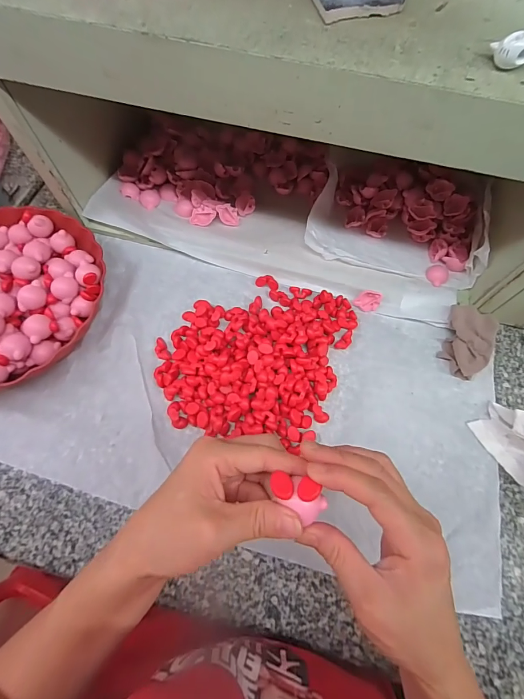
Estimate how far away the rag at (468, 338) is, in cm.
44.8
